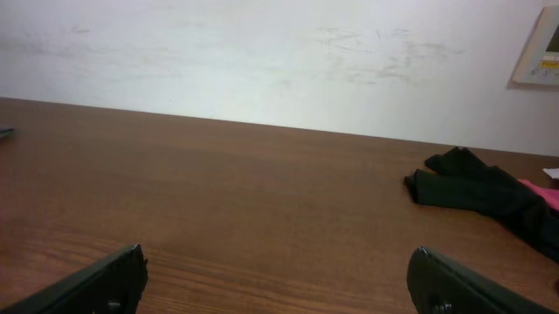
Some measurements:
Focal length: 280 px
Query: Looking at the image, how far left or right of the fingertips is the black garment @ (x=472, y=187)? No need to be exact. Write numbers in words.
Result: thirty centimetres right
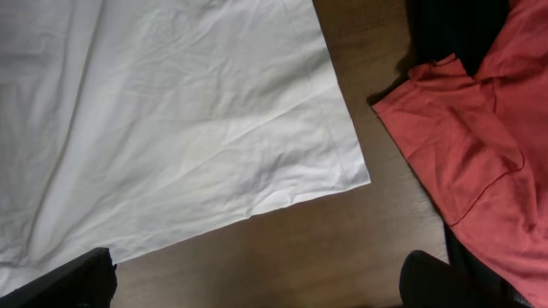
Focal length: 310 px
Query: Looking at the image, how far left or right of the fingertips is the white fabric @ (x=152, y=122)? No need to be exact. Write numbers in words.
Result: twelve centimetres left
